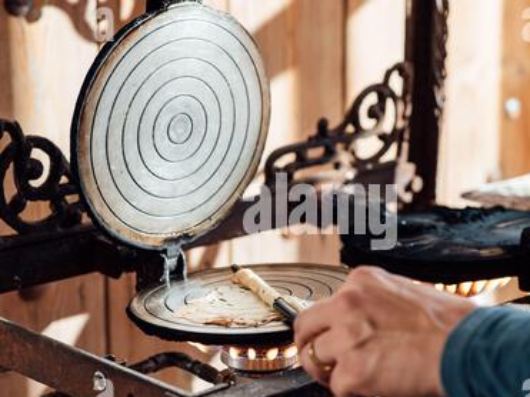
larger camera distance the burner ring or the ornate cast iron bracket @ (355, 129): The ornate cast iron bracket.
